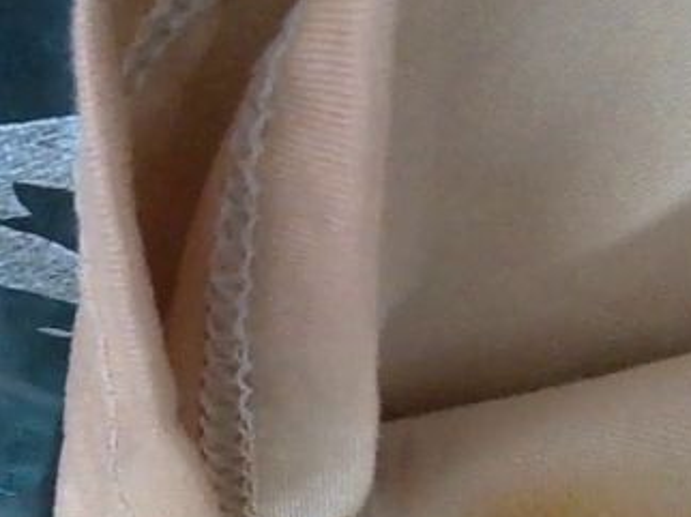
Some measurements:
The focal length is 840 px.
1. Find the real distance, not the image one, between the spot at (125, 144) and the orange t-shirt located at (232, 325). Tell me briefly.
Looks like 1.7cm.
2. So how far is the spot at (3, 61) from the spot at (473, 335)? Tell me briefly.
Close to 5.3cm.
3. Estimate the real-world distance between the spot at (142, 22) and the spot at (638, 314). Tell me briefly.
Looks like 5.3cm.
4. What depth would a depth sensor at the camera report for the spot at (473, 335)? Answer in a sentence.
It's 8.7cm away.
5. Measure how far the spot at (456, 503) and the spot at (202, 380) are from each other. Tell me briefly.
3.2cm or so.
6. does the spot at (142, 22) sit closer to the lens than the spot at (456, 503) does
(yes/no)
yes
